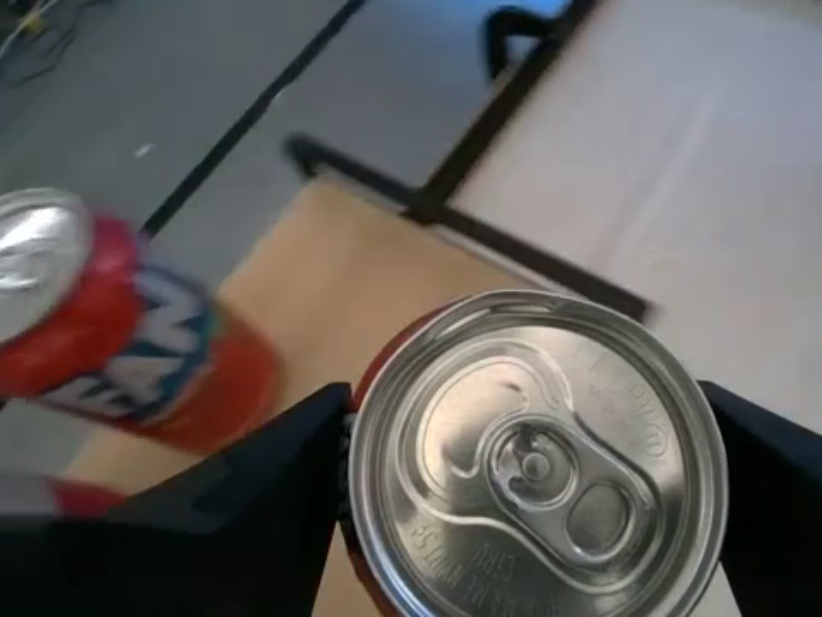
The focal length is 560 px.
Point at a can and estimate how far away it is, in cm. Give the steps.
Pixel: (536, 451)
Edge pixels: (350, 454), (723, 454)
Size in pixels = 723 − 350 = 373 px
Physical size ≈ 5.8 cm
Depth = focal length × physical size / size in pixels = 560 × 5.8 / 373 = 8.7 cm
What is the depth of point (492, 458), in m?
0.089
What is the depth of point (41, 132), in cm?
196.9
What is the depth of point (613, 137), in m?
0.477
